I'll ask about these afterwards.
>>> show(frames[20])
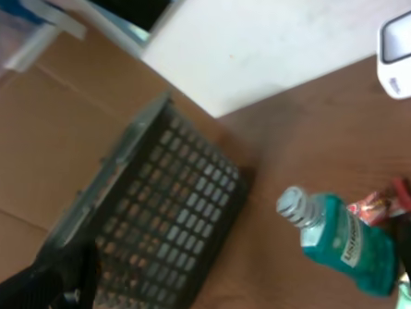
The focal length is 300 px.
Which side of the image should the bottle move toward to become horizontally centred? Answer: Left
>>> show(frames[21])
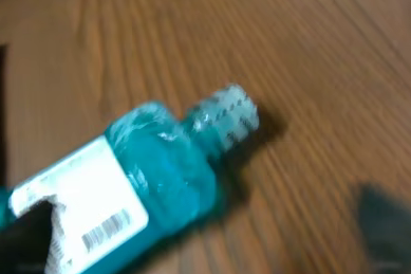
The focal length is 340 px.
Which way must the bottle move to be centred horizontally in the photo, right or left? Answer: Right
